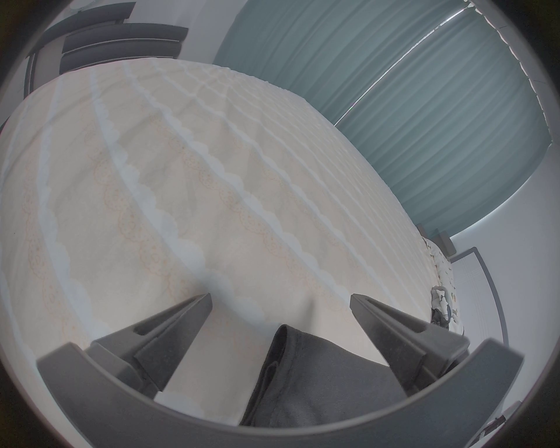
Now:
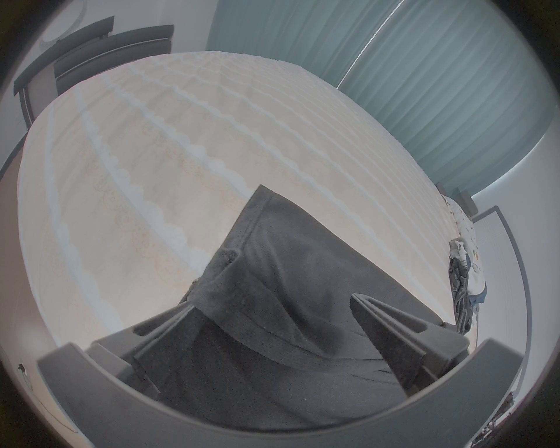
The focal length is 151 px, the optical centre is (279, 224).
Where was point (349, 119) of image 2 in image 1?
[352, 170]
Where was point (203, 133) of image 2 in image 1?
[199, 214]
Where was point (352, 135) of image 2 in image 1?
[358, 193]
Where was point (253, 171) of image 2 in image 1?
[272, 288]
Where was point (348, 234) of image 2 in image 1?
[360, 340]
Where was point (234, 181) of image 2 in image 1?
[249, 314]
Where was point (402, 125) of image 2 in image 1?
[391, 168]
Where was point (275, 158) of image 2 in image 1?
[295, 257]
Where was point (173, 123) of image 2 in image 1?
[152, 185]
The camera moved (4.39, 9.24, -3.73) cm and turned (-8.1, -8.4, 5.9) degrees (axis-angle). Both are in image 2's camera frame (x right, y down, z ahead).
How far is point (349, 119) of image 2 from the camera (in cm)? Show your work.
Match in image 1: (352, 170)
Lens distortion: too large to triangulate
Depth by eye ≈ 43.1 cm
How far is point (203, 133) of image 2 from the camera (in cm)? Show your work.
Match in image 1: (199, 214)
Lens distortion: too large to triangulate
Depth by eye ≈ 15.6 cm
